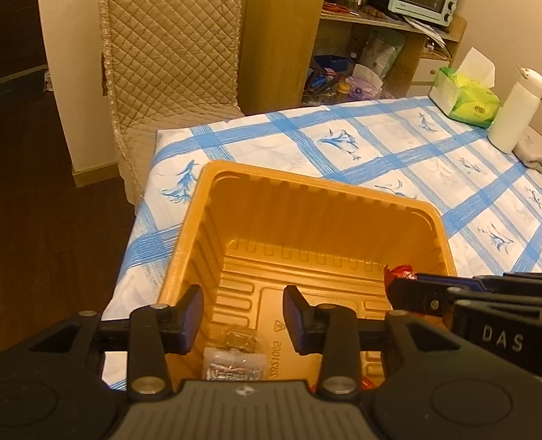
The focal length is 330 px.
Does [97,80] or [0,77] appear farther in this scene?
[0,77]

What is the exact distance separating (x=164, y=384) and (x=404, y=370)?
0.053 meters

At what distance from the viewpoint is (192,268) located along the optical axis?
203mm

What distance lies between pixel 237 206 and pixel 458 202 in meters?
0.317

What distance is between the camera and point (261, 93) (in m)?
1.156

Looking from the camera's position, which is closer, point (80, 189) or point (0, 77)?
point (80, 189)

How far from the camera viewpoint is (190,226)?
215 mm

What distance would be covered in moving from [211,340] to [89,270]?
3.305 ft

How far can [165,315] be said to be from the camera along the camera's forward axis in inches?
3.80

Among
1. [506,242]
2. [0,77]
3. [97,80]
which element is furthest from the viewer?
[0,77]

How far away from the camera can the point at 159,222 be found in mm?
292

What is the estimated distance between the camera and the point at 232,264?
0.276 m

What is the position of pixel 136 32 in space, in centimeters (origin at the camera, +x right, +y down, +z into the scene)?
(-36.1, -51.6, 73.1)

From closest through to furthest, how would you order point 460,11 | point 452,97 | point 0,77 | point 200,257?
point 200,257, point 452,97, point 460,11, point 0,77

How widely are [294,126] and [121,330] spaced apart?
0.394m

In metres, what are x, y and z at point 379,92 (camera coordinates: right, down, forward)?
(0.432, -0.497, 1.162)

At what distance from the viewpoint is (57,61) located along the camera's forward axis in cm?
82.8

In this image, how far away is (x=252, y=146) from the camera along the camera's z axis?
1.278ft

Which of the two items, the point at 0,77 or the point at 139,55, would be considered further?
the point at 0,77

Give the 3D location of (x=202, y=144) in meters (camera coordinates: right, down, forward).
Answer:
(-0.081, -0.089, 0.375)

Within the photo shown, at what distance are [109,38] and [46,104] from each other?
1.395m

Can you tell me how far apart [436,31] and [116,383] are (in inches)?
61.69

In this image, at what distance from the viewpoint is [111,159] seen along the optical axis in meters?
1.254
